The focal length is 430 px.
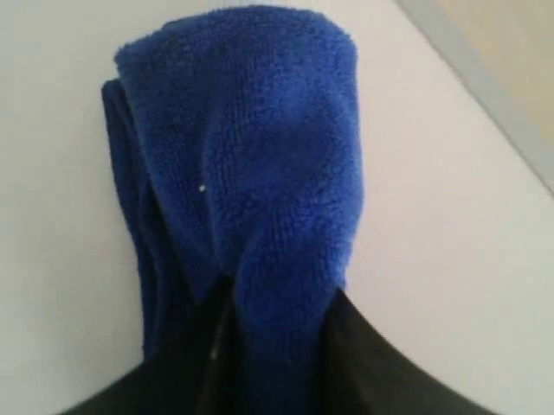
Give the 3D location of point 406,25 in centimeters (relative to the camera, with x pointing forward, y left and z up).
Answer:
(17.5, -5.3, 6.7)

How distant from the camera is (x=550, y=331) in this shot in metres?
0.17

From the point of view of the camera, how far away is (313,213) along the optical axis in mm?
89

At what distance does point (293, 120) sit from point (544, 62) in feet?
0.51

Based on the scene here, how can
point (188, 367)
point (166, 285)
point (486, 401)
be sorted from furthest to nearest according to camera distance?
point (486, 401)
point (166, 285)
point (188, 367)

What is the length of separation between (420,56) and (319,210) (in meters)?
0.12

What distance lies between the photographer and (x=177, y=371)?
64 millimetres

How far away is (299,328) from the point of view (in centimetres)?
8.6

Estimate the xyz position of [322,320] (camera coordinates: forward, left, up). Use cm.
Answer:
(8.6, -0.9, -2.6)

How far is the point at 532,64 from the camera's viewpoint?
0.622 feet

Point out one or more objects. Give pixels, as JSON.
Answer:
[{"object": "blue cloth", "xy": [260, 173]}]

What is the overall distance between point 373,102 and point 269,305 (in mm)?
105

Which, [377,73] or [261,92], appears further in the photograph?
[377,73]

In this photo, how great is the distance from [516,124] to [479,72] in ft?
0.09

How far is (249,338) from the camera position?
0.09 meters

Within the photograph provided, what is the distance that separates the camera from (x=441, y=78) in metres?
0.18

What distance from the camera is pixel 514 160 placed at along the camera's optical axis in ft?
0.59

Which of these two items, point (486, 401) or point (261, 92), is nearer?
point (261, 92)
